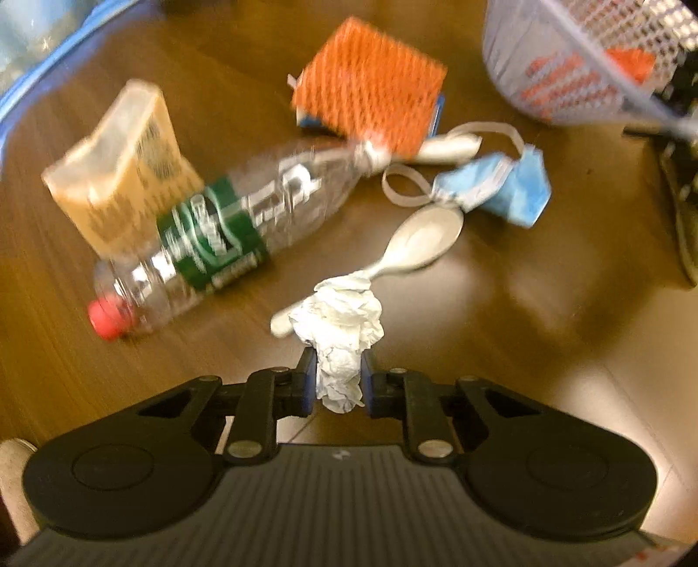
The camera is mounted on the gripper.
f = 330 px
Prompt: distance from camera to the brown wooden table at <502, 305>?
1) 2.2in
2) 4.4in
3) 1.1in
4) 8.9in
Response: 4) 8.9in

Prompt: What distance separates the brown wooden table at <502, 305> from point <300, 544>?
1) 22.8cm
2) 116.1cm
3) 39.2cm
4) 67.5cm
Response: 1) 22.8cm

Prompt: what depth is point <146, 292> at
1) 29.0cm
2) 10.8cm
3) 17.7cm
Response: 3) 17.7cm

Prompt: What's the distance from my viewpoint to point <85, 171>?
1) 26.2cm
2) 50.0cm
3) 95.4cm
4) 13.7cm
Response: 4) 13.7cm

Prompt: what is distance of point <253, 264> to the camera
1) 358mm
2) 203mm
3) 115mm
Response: 2) 203mm

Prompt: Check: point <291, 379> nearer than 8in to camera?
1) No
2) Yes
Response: 2) Yes

